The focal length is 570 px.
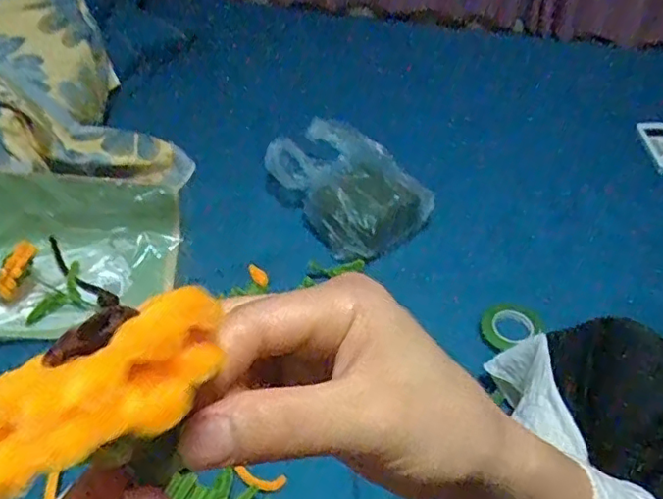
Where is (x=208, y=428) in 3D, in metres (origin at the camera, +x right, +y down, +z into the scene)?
(-0.035, 0.050, 0.160)

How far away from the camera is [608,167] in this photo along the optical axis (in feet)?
1.982

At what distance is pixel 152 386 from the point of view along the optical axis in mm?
128

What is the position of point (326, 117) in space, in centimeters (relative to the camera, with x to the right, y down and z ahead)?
(-0.8, -19.8, 85.7)

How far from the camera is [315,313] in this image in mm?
186

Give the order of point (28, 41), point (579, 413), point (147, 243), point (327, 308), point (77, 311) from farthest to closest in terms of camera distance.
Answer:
1. point (28, 41)
2. point (147, 243)
3. point (77, 311)
4. point (579, 413)
5. point (327, 308)

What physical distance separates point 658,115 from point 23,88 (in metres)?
0.823

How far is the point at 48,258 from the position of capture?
75.0 centimetres

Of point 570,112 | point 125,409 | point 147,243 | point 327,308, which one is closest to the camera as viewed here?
point 125,409

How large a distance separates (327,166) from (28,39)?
50.0cm

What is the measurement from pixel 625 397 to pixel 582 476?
0.953 feet

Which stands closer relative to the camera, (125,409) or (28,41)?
(125,409)

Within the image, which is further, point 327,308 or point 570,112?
point 570,112

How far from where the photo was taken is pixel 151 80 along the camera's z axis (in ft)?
3.375

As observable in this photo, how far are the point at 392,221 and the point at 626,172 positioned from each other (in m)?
0.281

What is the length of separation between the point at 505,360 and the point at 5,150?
0.706 meters

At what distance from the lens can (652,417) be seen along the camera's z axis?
464 mm

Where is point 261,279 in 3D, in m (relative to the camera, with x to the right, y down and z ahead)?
(-0.093, 0.040, 0.756)

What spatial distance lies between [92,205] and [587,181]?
0.616 metres

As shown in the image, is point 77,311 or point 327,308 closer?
point 327,308

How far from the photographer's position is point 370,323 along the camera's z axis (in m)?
0.193

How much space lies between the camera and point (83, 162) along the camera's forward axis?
2.746 ft

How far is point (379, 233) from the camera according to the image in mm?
762
